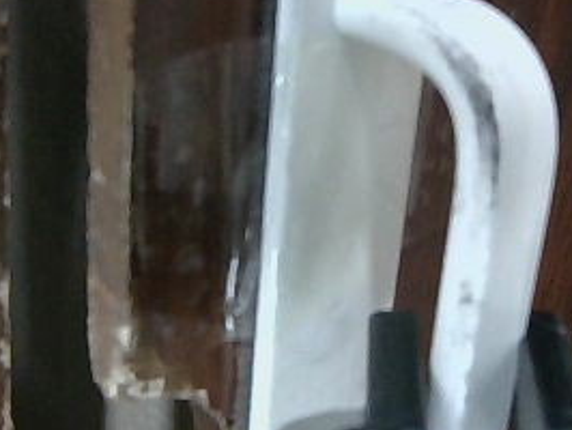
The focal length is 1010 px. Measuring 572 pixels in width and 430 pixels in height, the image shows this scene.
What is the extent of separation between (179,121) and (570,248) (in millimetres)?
168

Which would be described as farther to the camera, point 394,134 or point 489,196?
point 394,134

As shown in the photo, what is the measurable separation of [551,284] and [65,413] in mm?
146

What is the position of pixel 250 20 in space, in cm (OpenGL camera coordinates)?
(-0.5, 2.6, -13.3)

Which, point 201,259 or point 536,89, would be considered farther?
point 201,259

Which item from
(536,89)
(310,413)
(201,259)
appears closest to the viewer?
(536,89)

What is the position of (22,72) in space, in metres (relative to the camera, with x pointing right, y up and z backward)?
(-0.037, 0.020, -0.144)

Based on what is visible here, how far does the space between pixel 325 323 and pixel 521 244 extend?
0.130 feet

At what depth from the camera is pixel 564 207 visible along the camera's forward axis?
10.24 inches

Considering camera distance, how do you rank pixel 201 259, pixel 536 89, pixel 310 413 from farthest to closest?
1. pixel 310 413
2. pixel 201 259
3. pixel 536 89

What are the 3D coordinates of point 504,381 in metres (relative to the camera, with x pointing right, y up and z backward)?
(0.031, -0.024, -0.143)

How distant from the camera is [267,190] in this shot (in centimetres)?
14.5

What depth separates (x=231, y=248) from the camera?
0.148 m

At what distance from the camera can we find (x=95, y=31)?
127mm

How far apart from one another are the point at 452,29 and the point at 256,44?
27 millimetres

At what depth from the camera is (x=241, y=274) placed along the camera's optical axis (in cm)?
15.1

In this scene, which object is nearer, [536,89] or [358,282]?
[536,89]

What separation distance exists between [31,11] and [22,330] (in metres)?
0.051

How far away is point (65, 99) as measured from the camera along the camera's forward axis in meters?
0.150

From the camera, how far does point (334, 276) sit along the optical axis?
6.14 inches

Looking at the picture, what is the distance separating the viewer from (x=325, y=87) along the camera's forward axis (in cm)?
14.0

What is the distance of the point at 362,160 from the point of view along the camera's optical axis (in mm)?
149
